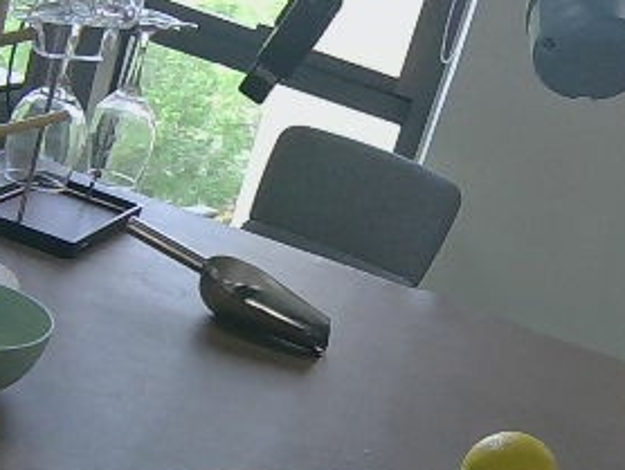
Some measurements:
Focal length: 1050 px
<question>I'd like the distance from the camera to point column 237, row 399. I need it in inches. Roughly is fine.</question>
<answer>35 in</answer>
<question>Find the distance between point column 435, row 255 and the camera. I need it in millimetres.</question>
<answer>2237 mm</answer>
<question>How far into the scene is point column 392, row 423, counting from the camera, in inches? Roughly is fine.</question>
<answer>37 in</answer>
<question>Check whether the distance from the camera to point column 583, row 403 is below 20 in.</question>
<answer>no</answer>
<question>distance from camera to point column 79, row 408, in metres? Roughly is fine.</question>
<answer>0.80 m</answer>
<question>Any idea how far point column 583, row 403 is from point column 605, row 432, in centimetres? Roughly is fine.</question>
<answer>7 cm</answer>
